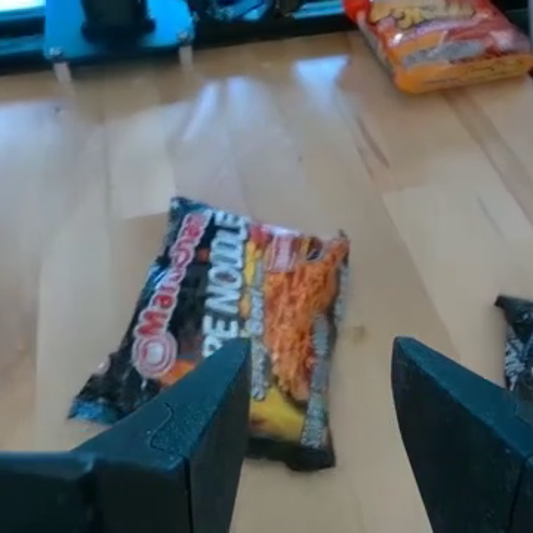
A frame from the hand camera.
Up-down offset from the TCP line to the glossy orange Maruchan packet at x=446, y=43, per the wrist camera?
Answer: 9.8 centimeters up.
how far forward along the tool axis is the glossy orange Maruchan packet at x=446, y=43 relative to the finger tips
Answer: Roughly 33.3 centimeters.
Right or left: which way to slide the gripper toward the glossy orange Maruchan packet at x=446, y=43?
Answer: Right.
